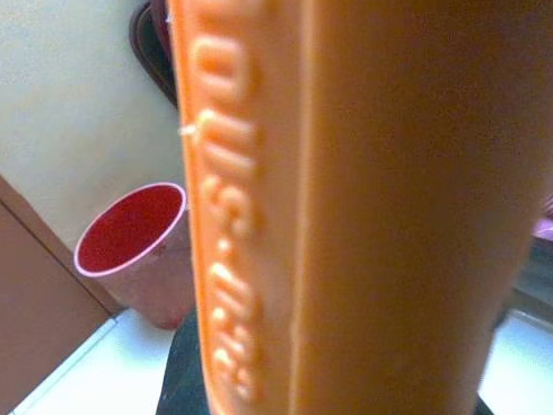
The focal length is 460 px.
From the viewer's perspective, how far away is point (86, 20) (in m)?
0.96

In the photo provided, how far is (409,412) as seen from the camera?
0.06m

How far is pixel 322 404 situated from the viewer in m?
0.06

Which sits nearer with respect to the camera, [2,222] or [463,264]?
[463,264]

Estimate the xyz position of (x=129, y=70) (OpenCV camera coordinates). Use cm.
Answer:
(-34.3, -31.8, 104.4)

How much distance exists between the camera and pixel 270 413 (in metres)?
0.07

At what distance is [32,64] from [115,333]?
2.255ft

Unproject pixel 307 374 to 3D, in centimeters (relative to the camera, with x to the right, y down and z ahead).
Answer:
(0.4, 2.2, 6.0)

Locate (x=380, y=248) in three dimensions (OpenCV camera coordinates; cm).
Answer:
(1.2, 0.5, 5.2)

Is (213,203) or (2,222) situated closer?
(213,203)

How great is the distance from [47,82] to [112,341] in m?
0.66

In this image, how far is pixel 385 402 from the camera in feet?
0.20

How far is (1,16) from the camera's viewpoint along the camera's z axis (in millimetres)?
859

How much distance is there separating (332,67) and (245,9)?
0.01 meters

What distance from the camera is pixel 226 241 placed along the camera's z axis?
0.197ft

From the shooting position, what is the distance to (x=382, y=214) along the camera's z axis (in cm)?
5.0

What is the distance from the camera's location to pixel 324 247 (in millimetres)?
53

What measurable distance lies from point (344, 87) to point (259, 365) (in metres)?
0.04

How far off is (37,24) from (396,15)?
3.459ft
